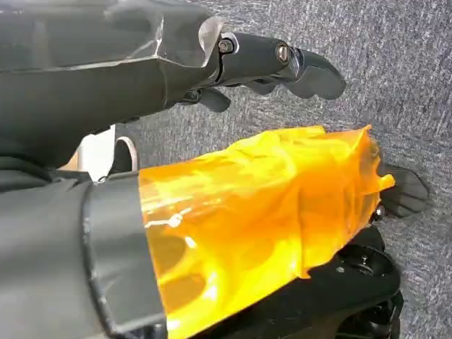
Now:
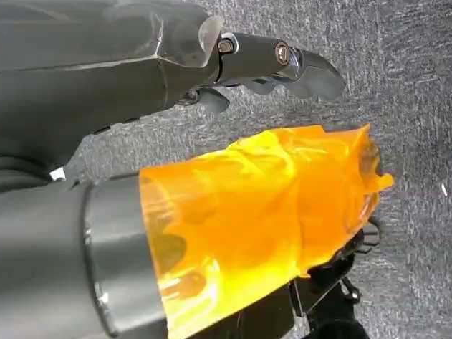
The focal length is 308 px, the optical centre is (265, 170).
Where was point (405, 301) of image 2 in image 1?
out of view
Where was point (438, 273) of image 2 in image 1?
out of view
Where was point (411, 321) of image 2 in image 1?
out of view
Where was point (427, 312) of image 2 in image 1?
out of view
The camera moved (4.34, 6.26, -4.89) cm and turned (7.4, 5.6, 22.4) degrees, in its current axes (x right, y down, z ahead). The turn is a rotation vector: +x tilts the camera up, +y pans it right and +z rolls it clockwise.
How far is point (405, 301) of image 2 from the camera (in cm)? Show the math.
In image 1: out of view, so can't triangulate
Depth by eye ≈ 68.9 cm
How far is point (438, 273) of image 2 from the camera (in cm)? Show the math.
In image 1: out of view, so can't triangulate
Depth by eye ≈ 64.5 cm
